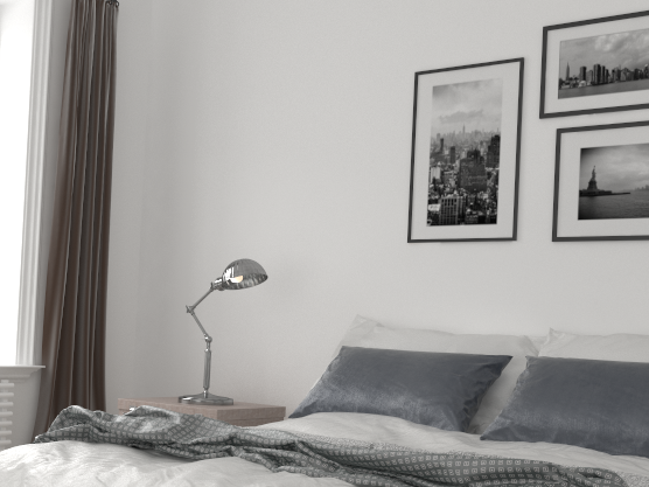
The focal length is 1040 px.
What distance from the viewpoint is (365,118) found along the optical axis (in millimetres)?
5159

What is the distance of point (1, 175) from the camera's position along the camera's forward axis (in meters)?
5.46

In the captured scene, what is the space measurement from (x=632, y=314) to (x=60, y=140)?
297 centimetres

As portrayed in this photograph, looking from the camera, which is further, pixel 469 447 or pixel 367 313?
pixel 367 313

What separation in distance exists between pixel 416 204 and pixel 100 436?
7.07 ft

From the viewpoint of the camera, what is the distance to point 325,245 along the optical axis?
17.1 feet

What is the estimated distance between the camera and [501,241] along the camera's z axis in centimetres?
467

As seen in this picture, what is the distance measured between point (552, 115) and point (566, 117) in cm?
6

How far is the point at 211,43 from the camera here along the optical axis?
5.80 meters

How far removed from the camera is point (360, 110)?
204 inches

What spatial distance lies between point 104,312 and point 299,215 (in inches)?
48.1

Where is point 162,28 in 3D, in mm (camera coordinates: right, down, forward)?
(-940, -1244, 6036)

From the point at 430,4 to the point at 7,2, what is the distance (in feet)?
7.43

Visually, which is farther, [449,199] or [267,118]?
[267,118]

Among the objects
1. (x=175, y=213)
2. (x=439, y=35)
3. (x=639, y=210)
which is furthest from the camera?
(x=175, y=213)

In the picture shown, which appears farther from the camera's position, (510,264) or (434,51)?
(434,51)

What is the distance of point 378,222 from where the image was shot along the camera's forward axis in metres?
5.05

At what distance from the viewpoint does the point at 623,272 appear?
4353mm

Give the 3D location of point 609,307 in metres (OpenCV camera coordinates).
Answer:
(1.17, 0.27, 4.37)

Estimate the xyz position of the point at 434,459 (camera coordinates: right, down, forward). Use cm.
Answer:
(28, 55, 264)

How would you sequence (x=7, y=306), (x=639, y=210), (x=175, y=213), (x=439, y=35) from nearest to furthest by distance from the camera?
(x=639, y=210) → (x=439, y=35) → (x=7, y=306) → (x=175, y=213)

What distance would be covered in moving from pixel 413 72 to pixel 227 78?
1.18 metres

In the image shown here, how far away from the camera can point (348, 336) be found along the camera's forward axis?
4834mm
